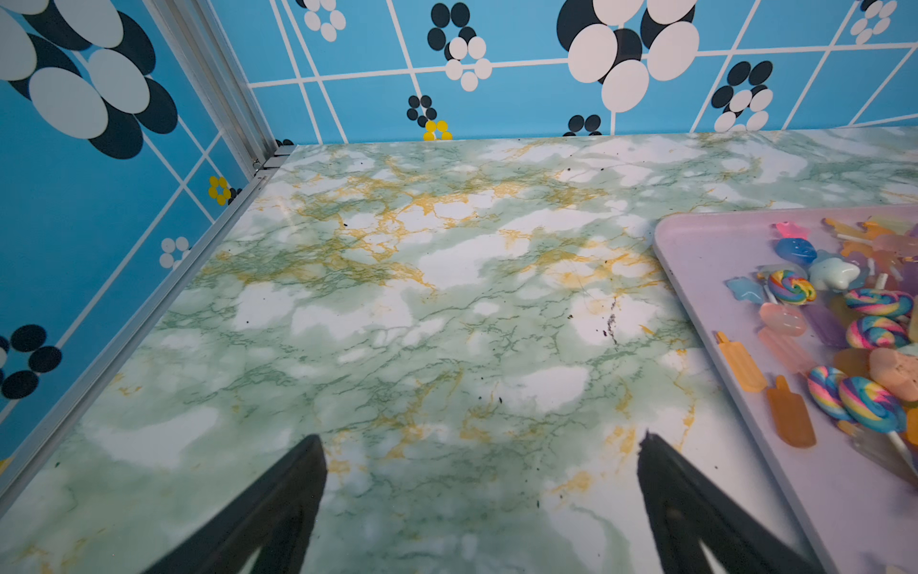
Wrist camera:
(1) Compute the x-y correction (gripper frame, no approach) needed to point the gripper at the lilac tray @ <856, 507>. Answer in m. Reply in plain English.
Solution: Aligning the claw with the lilac tray @ <856, 507> in the gripper's own frame takes 0.174 m to the right and 0.070 m down.
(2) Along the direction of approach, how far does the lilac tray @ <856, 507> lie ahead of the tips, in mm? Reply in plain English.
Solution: Projected onto the approach axis, the distance from the fingertips to the lilac tray @ <856, 507> comes to 22 mm.
